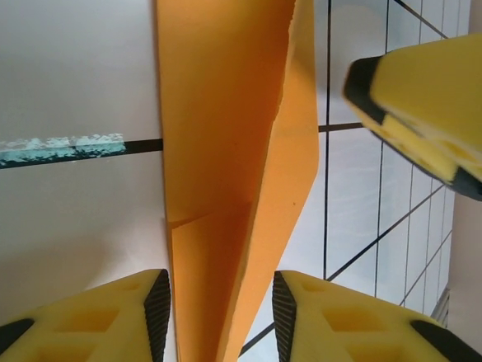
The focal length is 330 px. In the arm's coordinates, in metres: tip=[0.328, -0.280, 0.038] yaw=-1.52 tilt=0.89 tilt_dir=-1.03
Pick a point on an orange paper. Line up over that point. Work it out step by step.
Orange paper: pixel (239, 112)
Spot straight below the gripper: (159, 259)
Error right in the image ≈ 0.038 m
Error up in the image ≈ 0.052 m
Image right, in the arm's axes = (cos(yaw), sin(yaw)) = (cos(-1.52), sin(-1.52)) = (0.051, -0.999)
Image up, in the arm's axes = (-sin(yaw), cos(yaw)) = (0.999, 0.051)
Move = error right × image right + error up × image up = 0.038 × (0.051, -0.999) + 0.052 × (0.999, 0.051) = (0.054, -0.035) m
Target = tip + move = (0.328, -0.280) + (0.054, -0.035) = (0.382, -0.315) m
Length of the move = √(0.054² + (-0.035)²) = 0.064 m
Lined up to begin with (within 0.02 m)? 0.064 ≥ 0.02, so no
